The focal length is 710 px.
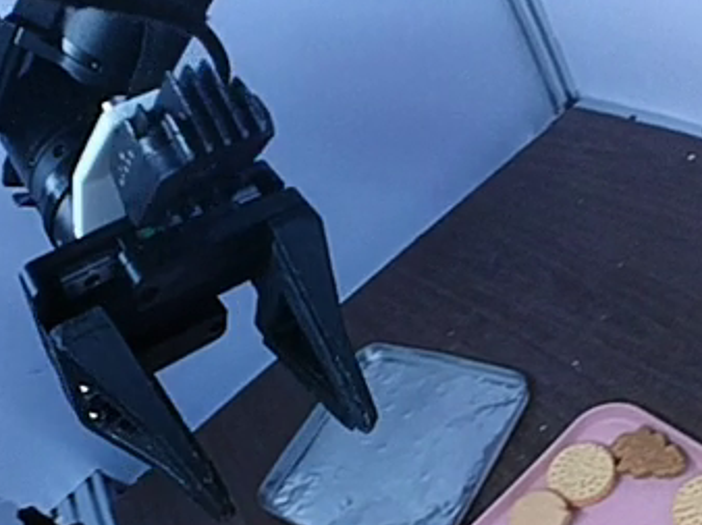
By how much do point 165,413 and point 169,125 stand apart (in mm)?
91

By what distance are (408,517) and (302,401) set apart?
19.3 cm

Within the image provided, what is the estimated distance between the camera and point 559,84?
2.769 feet

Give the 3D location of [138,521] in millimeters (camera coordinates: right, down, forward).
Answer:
(-213, 254, 644)

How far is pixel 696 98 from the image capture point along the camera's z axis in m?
0.670

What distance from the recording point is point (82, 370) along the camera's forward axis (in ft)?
0.670

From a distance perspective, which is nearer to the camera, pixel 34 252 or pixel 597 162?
pixel 34 252

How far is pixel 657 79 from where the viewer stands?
2.310ft

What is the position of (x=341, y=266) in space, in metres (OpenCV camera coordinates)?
(-0.011, 0.005, 0.798)

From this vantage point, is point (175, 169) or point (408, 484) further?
point (408, 484)

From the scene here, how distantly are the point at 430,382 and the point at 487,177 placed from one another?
0.354 meters

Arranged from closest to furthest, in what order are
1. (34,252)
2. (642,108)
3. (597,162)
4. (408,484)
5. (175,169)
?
(175,169) → (408,484) → (34,252) → (597,162) → (642,108)

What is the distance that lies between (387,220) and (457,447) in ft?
1.131

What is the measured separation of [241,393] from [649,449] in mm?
425

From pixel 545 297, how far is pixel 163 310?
42.9 cm

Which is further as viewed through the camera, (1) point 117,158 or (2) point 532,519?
(2) point 532,519

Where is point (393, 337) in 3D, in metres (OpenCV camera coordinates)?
(0.040, 0.071, 0.664)

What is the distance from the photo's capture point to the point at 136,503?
66.7cm

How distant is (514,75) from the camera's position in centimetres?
83.0

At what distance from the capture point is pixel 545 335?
57.0cm

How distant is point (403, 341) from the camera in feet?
2.138

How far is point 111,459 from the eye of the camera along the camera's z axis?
741 millimetres

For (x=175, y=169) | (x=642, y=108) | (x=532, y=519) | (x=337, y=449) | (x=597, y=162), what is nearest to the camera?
(x=175, y=169)
